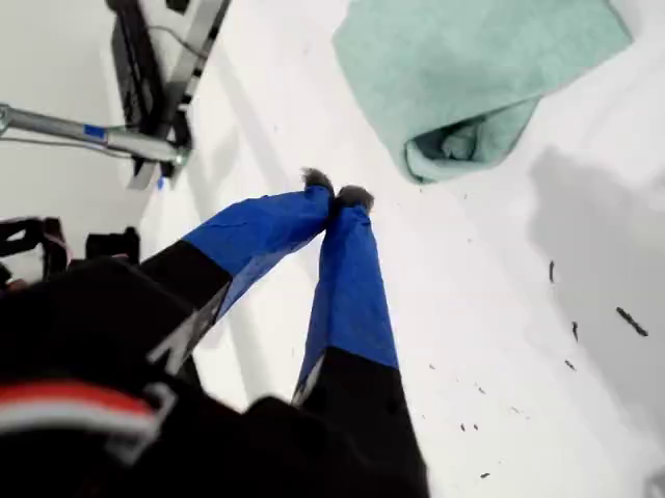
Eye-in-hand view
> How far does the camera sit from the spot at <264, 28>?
590 millimeters
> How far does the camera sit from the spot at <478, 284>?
313 millimeters
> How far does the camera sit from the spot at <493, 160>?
306 millimeters
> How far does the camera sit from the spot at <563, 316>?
268 millimeters
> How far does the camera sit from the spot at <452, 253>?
332 millimeters
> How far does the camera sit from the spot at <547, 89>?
284 millimeters
